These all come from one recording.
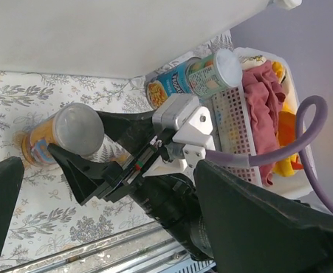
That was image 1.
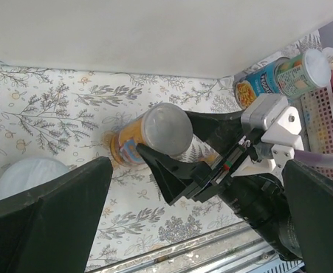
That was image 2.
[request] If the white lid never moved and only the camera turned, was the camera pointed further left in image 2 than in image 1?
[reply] Yes.
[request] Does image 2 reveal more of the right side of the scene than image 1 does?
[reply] No.
